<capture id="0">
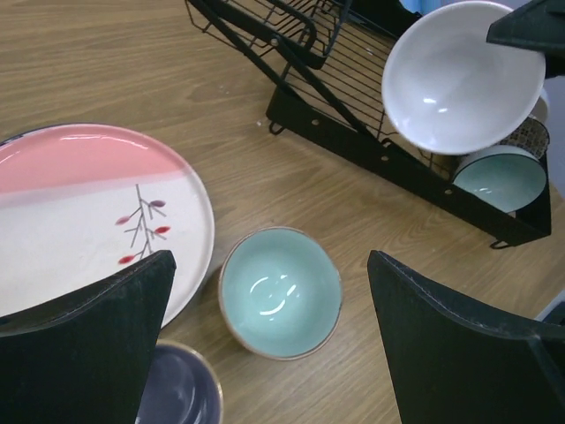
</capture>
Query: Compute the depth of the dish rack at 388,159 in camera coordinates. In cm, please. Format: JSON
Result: {"estimate_cm": 41.8}
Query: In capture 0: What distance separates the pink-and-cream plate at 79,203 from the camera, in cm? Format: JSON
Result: {"estimate_cm": 30.1}
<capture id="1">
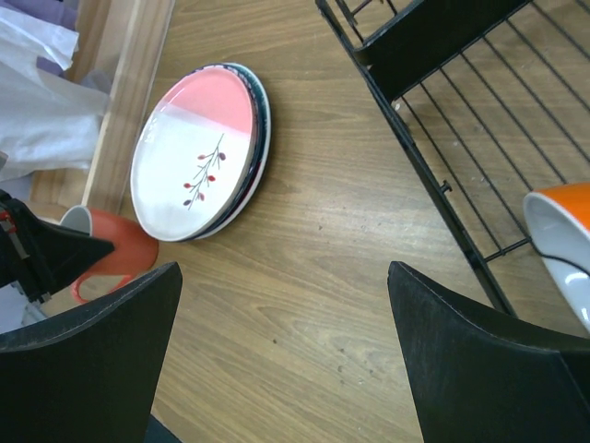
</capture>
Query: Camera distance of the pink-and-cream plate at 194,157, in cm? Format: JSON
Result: {"estimate_cm": 41.6}
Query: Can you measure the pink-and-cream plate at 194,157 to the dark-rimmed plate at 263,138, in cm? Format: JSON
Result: {"estimate_cm": 9.7}
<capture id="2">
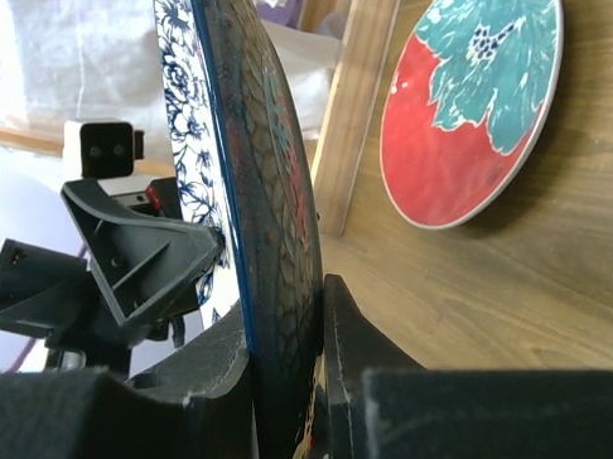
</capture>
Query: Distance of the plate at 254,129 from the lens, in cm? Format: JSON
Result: {"estimate_cm": 9.9}
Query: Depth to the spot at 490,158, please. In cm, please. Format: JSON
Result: {"estimate_cm": 35.3}
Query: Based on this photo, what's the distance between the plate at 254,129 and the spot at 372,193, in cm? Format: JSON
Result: {"estimate_cm": 45.5}
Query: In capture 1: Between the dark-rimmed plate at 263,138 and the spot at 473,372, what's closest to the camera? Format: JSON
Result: {"estimate": "spot at 473,372"}
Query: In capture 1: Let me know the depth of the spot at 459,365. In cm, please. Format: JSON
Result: {"estimate_cm": 8.4}
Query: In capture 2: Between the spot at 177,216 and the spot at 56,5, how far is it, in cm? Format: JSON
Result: {"estimate_cm": 24.9}
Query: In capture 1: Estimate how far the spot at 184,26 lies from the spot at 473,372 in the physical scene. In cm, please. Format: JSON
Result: {"estimate_cm": 60.8}
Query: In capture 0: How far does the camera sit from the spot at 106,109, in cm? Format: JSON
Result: {"estimate_cm": 38.1}
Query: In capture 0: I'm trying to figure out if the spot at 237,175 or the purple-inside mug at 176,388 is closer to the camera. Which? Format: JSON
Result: {"estimate": "purple-inside mug at 176,388"}
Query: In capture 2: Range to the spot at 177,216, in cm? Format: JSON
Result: {"estimate_cm": 34.4}
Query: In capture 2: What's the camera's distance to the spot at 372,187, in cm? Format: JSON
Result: {"estimate_cm": 54.9}
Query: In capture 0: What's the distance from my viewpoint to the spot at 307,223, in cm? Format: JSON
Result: {"estimate_cm": 41.8}
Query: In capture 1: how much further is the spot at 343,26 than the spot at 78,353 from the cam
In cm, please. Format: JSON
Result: {"estimate_cm": 29.3}
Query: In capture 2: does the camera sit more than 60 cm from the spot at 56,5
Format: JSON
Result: {"estimate": false}
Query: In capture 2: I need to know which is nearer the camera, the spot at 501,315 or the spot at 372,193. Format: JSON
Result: {"estimate": "spot at 501,315"}
